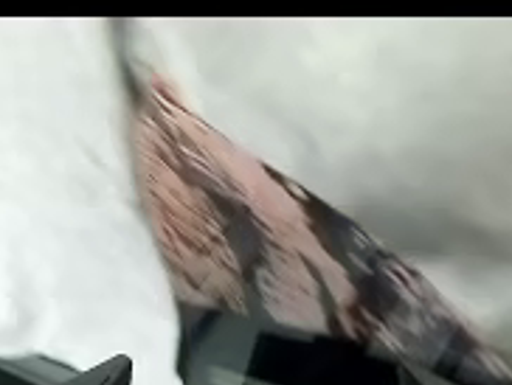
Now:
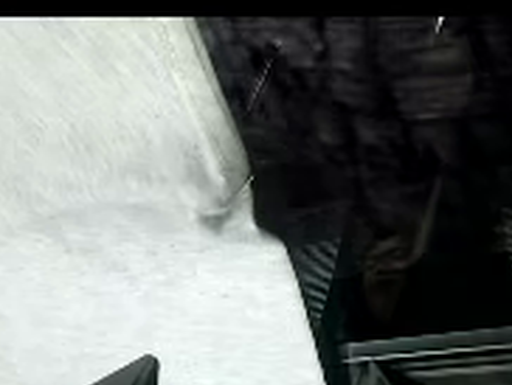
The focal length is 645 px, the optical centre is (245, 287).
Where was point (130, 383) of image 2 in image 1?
on the gripper
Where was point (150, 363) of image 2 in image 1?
on the gripper
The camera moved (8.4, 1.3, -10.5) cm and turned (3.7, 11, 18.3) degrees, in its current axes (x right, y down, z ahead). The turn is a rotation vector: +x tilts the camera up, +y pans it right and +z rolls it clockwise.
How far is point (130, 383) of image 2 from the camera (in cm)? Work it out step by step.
In image 1: it moves with the camera, so can't triangulate
Depth by eye ≈ 14.3 cm
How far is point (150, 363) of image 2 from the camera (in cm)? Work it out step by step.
In image 1: it moves with the camera, so can't triangulate
Depth by eye ≈ 15.8 cm
